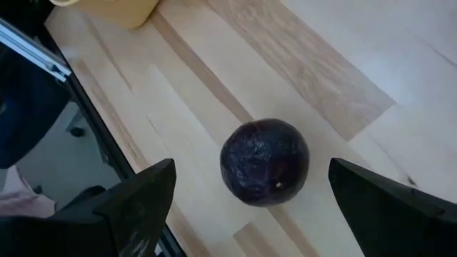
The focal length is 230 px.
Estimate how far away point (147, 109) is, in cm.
26.2
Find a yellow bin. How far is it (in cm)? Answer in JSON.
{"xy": [127, 13], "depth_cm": 24.1}
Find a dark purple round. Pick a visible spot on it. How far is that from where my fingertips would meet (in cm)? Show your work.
Where the fingertips would meet: at (253, 169), depth ≈ 10.9 cm
Dark purple round: at (264, 153), depth ≈ 15.5 cm
Forward = object depth − fingertip depth = 15.5 − 10.9 = 4.6 cm
Right of the fingertips ≈ 1.2 cm
Down from the fingertips ≈ -0.3 cm
Distance = √(forward² + right² + down²) = √(4.6² + 1.2² + (-0.3)²) = 4.8 cm
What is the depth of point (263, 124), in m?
0.166
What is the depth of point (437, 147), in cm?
16.2
